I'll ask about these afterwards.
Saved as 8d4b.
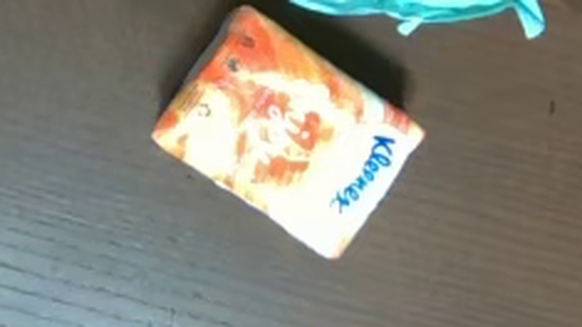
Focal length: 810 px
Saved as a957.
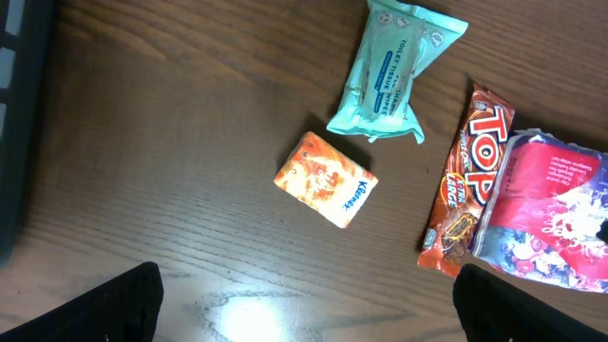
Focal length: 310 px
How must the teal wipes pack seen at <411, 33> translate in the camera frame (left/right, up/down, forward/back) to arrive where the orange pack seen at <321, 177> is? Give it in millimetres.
left by 69 millimetres; down by 112 millimetres; forward by 16 millimetres
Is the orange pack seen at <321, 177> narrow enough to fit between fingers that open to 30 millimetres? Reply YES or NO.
NO
